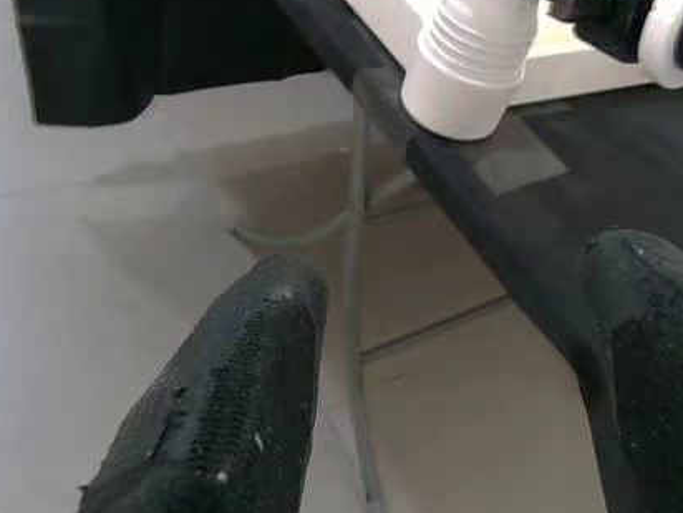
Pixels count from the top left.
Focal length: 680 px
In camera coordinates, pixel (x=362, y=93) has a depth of 37 cm.
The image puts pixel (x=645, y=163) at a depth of 36 cm.
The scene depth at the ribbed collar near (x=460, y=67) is 30 cm.
